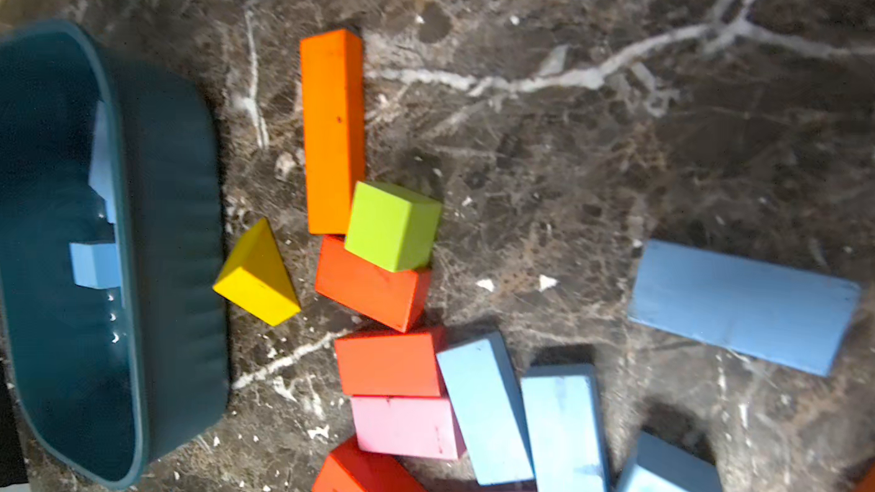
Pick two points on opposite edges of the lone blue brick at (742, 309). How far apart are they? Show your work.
True size ≈ 2.9 cm
Edge pixels: (733, 351), (754, 260)
Size in pixels = √((754 - 733)² + (351 - 260)²) = 93 px
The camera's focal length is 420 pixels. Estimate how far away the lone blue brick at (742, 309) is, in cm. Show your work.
Depth = focal length × true size / size in pixels = 420 × 2.9 / 93 = 13.1 cm
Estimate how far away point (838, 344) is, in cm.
12.9
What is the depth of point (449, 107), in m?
0.19
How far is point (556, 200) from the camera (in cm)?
17.5
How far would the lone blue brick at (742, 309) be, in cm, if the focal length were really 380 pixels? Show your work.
Depth = focal length × true size / size in pixels = 380 × 2.9 / 93 = 11.8 cm
